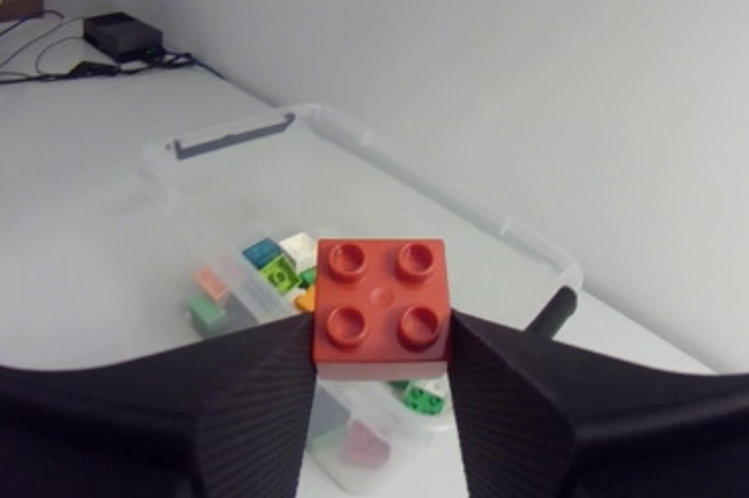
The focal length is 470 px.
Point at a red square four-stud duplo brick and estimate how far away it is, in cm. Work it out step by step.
Pixel: (380, 307)
Endpoints: (381, 239), (381, 380)
Size in pixels = 380 − 239 = 141 px
Real size ≈ 3.2 cm
Depth = focal length × real size ÷ size in pixels = 470 × 3.2 ÷ 141 = 10.7 cm
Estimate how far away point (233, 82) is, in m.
0.87
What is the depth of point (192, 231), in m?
0.26
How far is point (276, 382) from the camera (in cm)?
7.0
